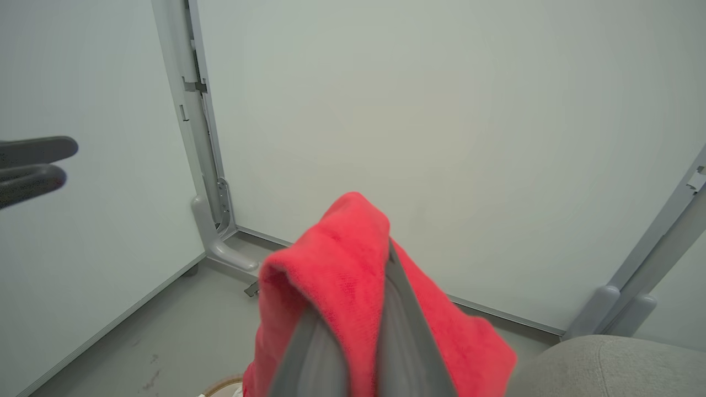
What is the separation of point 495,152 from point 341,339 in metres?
0.530

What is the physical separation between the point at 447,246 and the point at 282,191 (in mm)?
443

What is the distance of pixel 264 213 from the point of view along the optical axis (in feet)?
2.606

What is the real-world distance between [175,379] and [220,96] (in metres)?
0.640

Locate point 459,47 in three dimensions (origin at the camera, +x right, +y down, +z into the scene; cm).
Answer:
(17.9, -25.1, 44.6)

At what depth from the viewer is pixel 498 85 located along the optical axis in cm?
45.4

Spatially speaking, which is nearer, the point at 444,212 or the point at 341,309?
the point at 341,309

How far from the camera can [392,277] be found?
3.19 inches

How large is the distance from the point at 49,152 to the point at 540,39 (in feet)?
1.863

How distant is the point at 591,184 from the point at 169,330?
0.943m

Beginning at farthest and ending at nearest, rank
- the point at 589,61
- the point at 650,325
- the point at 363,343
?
the point at 650,325 → the point at 589,61 → the point at 363,343

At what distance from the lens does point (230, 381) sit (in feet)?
1.358

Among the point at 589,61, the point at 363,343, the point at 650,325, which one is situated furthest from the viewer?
the point at 650,325

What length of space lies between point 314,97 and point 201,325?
0.603 meters

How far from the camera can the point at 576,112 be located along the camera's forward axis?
0.431 metres

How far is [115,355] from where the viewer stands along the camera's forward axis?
0.570 meters

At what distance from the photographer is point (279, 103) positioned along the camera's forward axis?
24.22 inches

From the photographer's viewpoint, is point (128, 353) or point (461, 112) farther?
point (128, 353)

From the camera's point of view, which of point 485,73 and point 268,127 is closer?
point 485,73

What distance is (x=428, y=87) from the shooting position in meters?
0.493

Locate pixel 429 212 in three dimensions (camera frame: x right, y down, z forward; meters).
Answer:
(0.174, 0.033, 0.603)

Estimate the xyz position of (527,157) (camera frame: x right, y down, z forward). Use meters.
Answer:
(0.319, -0.073, 0.488)

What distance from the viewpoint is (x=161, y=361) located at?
0.568 meters
